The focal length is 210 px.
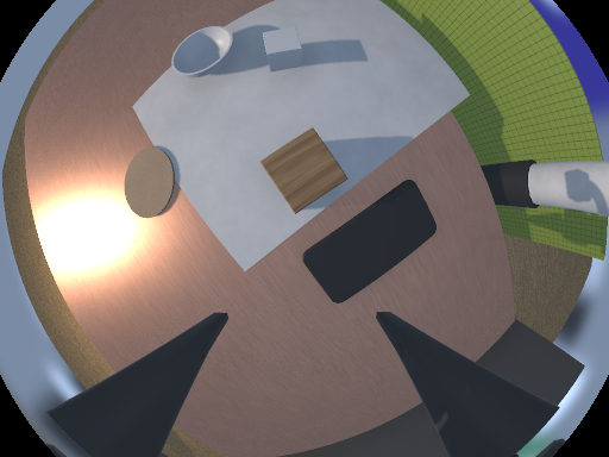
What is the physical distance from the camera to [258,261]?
234mm

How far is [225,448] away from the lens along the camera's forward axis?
0.31 m

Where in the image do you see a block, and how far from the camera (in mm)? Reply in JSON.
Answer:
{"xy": [283, 49], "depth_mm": 163}

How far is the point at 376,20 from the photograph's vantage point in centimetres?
18.7

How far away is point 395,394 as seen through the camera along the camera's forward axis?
27.6cm

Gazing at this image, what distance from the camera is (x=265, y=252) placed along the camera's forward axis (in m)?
0.23

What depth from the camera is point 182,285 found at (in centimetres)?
23.7

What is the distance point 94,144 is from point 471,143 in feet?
2.94

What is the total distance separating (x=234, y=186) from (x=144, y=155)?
0.462 ft

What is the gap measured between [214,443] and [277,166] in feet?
2.18

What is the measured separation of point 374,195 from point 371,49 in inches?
7.97

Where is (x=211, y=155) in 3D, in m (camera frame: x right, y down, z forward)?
(-0.107, -0.084, 0.214)

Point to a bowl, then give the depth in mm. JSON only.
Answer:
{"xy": [202, 51], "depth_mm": 188}

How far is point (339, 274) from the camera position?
0.752 ft

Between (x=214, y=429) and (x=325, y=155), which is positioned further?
(x=214, y=429)

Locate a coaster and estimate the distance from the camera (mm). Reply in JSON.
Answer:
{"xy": [149, 182], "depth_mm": 212}

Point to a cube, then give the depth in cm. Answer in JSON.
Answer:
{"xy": [303, 170], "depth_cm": 16.7}

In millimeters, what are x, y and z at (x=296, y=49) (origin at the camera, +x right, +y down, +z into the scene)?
(-8, -188, 164)

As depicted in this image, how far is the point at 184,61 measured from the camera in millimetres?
181

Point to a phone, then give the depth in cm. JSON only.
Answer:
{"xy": [371, 242], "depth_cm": 22.5}

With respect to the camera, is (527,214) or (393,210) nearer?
(393,210)

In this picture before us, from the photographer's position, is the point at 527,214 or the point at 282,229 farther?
the point at 527,214
